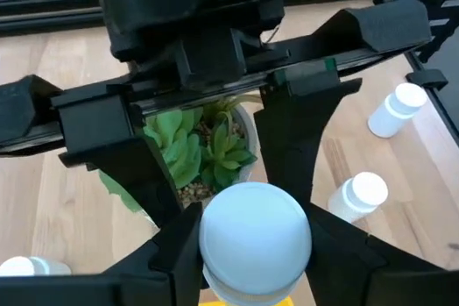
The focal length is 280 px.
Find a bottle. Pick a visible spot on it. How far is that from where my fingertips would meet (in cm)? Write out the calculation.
Where the fingertips would meet: at (246, 211), depth ≈ 11.0 cm
Bottle: at (404, 102), depth ≈ 34.5 cm
Forward = object depth − fingertip depth = 34.5 − 11.0 = 23.5 cm
Right of the fingertips ≈ 21.6 cm
Down from the fingertips ≈ -9.3 cm
Straight-line distance = √(forward² + right² + down²) = √(23.5² + 21.6² + (-9.3)²) = 33.2 cm
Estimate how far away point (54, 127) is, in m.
0.10
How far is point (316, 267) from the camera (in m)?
0.08
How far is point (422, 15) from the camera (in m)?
0.11
